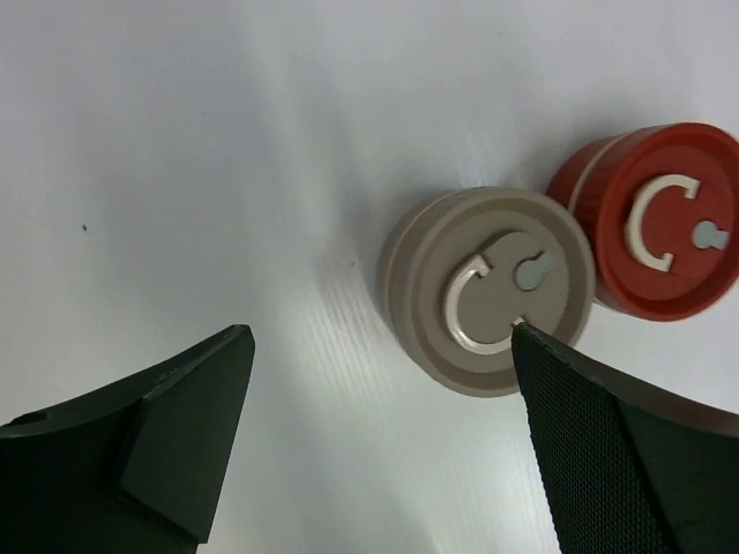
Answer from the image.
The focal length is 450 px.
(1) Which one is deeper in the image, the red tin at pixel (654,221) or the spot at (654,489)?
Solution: The red tin at pixel (654,221) is further.
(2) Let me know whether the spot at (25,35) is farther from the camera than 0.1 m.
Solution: yes
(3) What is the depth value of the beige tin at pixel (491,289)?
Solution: It's about 23.7 cm away.
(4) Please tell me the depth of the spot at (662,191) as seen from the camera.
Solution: Estimated at 25.2 cm.
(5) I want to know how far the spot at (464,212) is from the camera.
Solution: 23.0 cm, roughly.
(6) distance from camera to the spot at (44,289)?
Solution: Depth: 24.9 cm.
